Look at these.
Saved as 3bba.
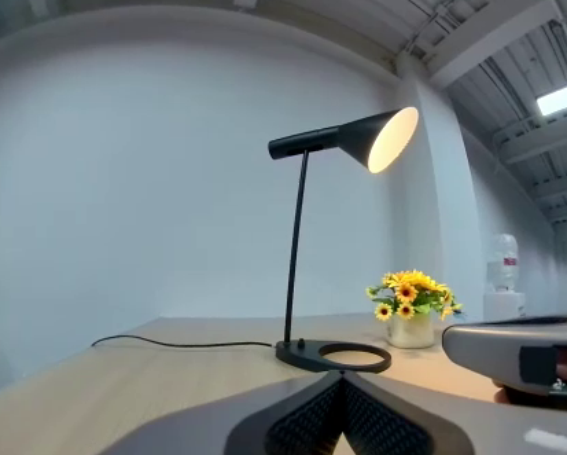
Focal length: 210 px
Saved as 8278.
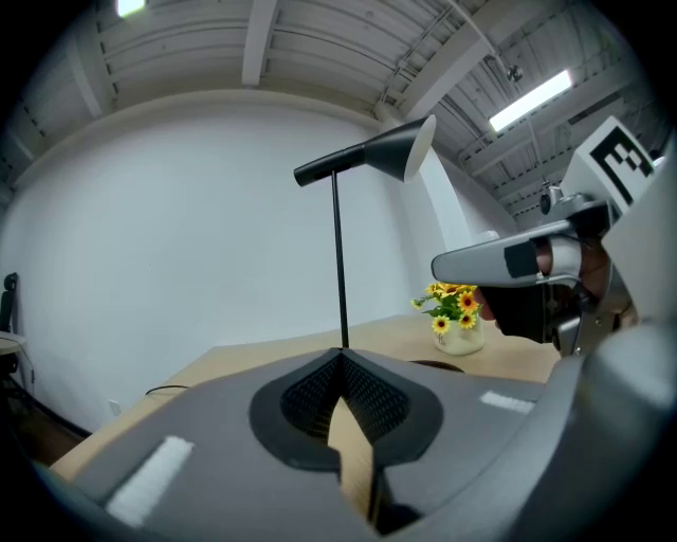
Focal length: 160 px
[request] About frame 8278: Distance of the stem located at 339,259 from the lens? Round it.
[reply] about 0.27 m
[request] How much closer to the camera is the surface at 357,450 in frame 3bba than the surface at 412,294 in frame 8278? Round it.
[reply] 1.00 m
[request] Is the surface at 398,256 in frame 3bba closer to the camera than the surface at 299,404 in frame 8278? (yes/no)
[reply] no
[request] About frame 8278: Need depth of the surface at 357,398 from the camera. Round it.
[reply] about 0.08 m
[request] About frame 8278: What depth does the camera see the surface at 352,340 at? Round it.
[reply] about 0.54 m
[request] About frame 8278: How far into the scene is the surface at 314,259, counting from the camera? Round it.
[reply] about 0.82 m
